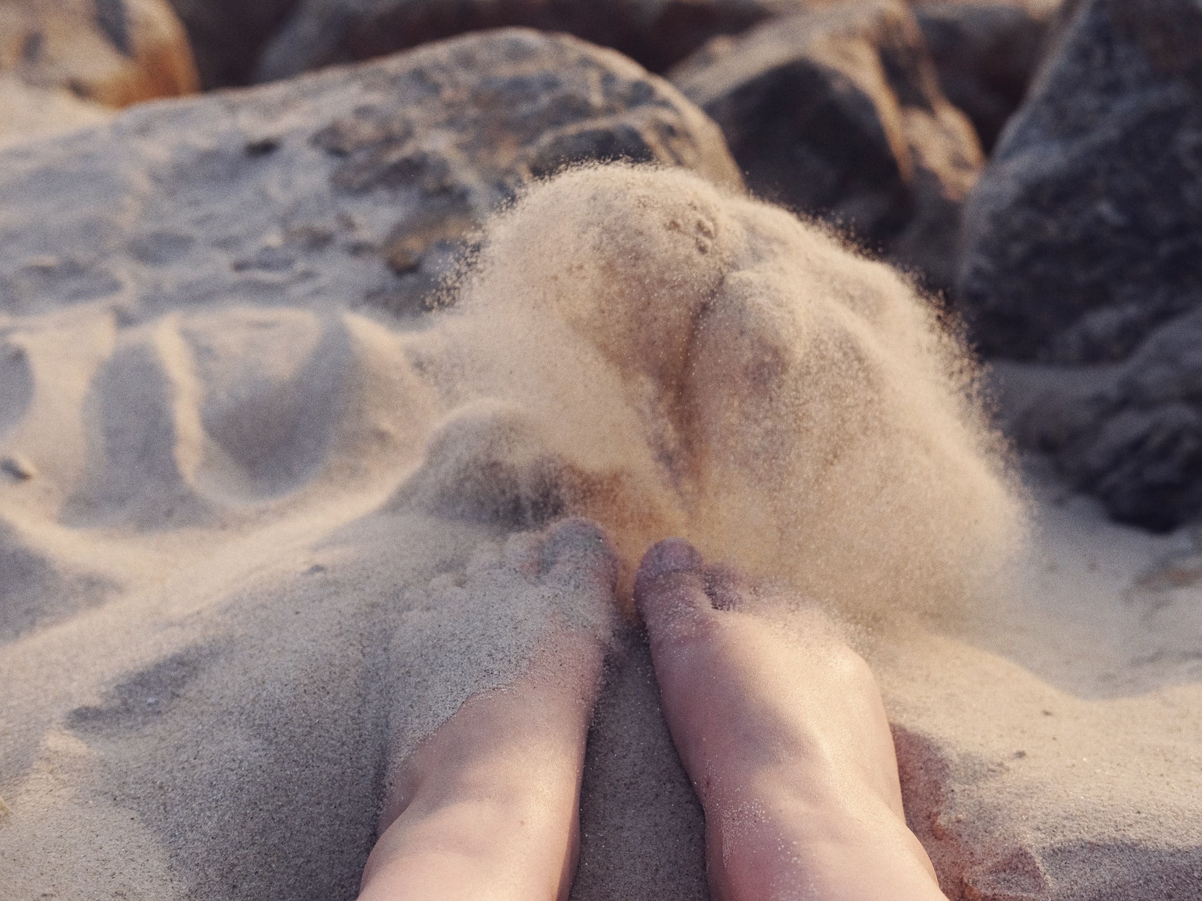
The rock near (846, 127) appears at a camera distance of 1.80 metres.
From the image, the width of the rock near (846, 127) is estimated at 0.36 metres.
